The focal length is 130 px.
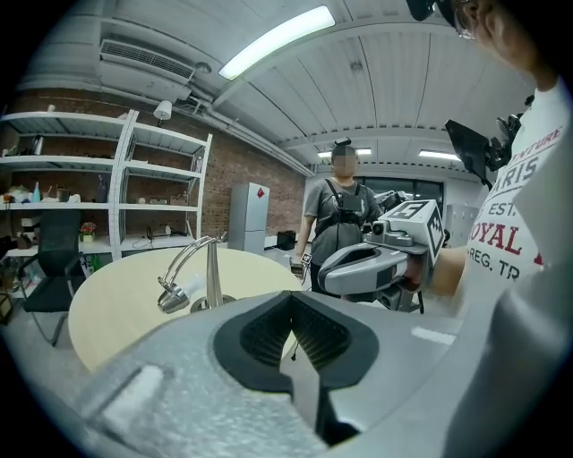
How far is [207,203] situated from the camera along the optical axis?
6.614ft

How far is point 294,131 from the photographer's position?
2.401 meters

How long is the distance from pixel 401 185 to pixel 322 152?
262.7 centimetres

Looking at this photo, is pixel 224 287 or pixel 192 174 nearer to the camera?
pixel 224 287

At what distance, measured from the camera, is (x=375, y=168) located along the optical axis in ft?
10.394

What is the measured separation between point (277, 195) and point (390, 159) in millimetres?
3048

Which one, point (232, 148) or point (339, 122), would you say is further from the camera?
point (232, 148)

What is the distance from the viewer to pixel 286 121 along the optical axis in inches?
81.51

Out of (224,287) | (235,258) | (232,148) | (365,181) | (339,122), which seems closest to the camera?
(224,287)

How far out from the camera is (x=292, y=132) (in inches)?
96.42

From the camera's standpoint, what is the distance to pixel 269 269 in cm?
71.8

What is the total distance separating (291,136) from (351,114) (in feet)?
4.435

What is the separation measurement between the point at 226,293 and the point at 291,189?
12.103ft

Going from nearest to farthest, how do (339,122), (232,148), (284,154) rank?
(339,122)
(232,148)
(284,154)

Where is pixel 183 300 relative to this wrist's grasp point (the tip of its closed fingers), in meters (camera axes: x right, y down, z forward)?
(-0.204, 0.088, 0.096)

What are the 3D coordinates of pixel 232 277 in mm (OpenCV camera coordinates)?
(-244, 232, 575)

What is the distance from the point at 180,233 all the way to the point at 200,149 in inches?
44.53

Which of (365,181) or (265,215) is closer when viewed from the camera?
(265,215)

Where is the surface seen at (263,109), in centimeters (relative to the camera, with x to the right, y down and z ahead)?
(-35.8, -193.4, 177.9)

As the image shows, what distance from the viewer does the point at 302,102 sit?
156.0cm

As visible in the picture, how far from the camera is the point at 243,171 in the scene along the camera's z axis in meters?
2.483

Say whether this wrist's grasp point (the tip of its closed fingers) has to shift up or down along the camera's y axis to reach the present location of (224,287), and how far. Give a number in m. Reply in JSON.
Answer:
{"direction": "down", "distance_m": 0.187}

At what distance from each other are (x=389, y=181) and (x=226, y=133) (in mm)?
4270

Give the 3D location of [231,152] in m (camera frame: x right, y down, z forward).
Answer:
(-0.995, -1.383, 2.201)

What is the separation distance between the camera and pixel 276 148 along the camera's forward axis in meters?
2.566

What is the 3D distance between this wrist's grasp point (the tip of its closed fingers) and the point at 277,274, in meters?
0.598

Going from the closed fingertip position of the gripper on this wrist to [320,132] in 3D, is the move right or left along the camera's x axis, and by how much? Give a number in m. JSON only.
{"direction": "right", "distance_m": 0.690}
